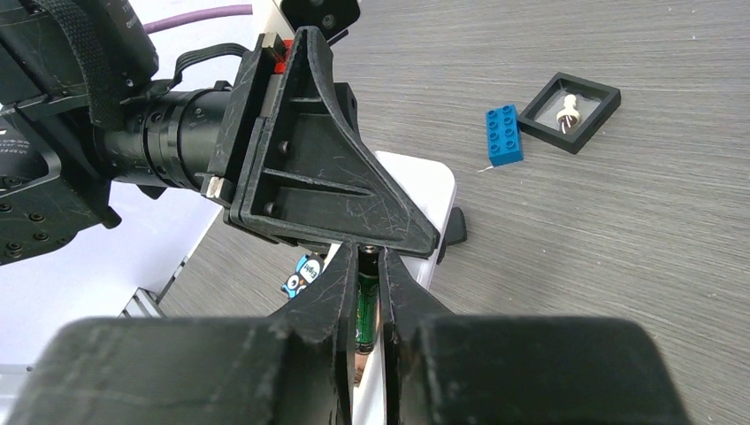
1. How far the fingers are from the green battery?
0.9 centimeters
